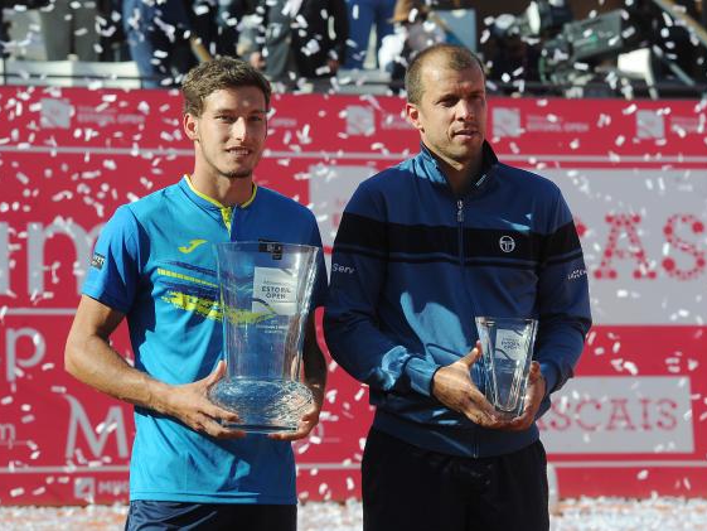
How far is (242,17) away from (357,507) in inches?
132

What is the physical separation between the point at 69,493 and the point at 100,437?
0.30 metres

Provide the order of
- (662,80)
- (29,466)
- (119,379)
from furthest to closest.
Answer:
(662,80) → (29,466) → (119,379)

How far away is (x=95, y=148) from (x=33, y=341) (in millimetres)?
994

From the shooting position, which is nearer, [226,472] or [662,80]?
[226,472]

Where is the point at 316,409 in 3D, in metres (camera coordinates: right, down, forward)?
(-0.08, 0.31, 5.52)

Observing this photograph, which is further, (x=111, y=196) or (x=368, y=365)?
(x=111, y=196)

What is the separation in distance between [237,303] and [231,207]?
0.64 m

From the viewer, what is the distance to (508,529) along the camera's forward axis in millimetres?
5815

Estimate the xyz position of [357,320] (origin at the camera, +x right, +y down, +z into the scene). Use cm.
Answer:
(1, 13, 593)

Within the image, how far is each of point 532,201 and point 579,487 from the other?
20.8ft

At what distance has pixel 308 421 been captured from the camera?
17.7ft

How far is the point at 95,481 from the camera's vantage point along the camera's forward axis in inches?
470

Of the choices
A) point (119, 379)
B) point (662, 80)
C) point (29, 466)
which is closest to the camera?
point (119, 379)

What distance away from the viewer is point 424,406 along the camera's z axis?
5.90 metres

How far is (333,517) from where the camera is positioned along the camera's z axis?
1183 centimetres

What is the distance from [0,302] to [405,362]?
254 inches

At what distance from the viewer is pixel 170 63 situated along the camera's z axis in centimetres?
1346

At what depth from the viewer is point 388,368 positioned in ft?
18.9

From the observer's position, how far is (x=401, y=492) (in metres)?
5.89

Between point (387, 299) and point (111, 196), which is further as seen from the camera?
point (111, 196)

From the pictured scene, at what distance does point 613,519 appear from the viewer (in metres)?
11.9

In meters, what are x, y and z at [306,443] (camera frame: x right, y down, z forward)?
(-0.22, 0.86, 12.17)
